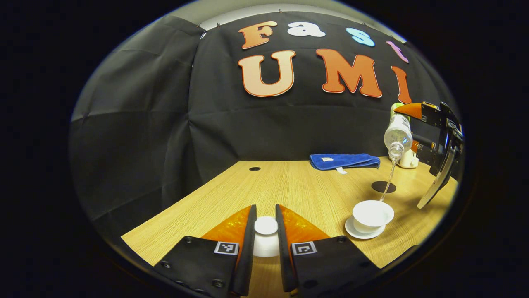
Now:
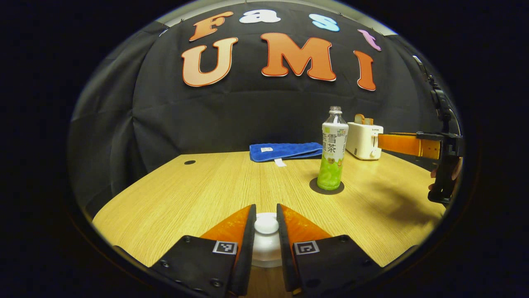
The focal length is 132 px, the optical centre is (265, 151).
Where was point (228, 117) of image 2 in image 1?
[292, 128]
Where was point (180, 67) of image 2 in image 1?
[239, 75]
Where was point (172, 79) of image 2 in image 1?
[231, 86]
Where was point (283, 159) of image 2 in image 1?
[343, 167]
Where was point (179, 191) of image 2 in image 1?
[261, 196]
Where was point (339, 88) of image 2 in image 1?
[384, 103]
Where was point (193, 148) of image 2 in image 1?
[251, 155]
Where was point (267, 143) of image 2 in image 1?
[324, 154]
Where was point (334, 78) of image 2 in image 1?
[380, 94]
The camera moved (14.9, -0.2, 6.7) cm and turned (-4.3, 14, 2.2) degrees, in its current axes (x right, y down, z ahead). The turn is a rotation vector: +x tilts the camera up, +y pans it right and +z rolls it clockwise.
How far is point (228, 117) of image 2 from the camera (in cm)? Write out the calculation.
Same point in image 1: (292, 128)
Lens distortion: too large to triangulate
Estimated depth ≈ 60.0 cm
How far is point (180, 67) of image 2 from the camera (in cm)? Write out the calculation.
Same point in image 1: (239, 75)
Lens distortion: too large to triangulate
Estimated depth ≈ 44.7 cm
